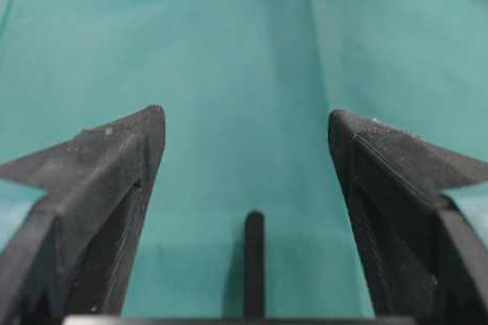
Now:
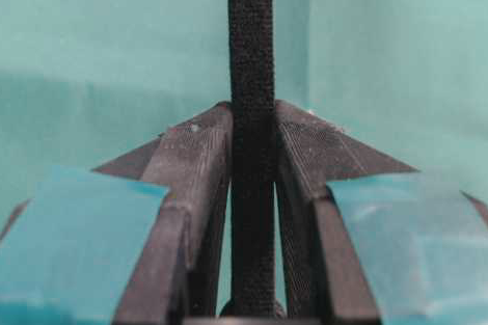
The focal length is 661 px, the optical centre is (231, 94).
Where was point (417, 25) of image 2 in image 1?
[421, 126]
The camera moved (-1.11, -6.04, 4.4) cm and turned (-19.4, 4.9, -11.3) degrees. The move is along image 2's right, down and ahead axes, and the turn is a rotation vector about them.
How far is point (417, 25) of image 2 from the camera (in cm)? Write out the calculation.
Match in image 1: (421, 126)
Lens distortion: small
Corrected for the turn = (421, 126) rotated by (19.4, -4.9, 11.3) degrees = (378, -68)
Shift in y = -68 - 25 = -93 px
Pixels from centre = -68 - 94 = -162 px
Depth = (focal length · move down - pixels from centre · move ahead) / shift = (661 · (-6.04) - (-162) · 4.4) / (-93) = (-3992.44 - (-712.8)) / (-93) = -3279.64 / (-93) = 35.3 cm
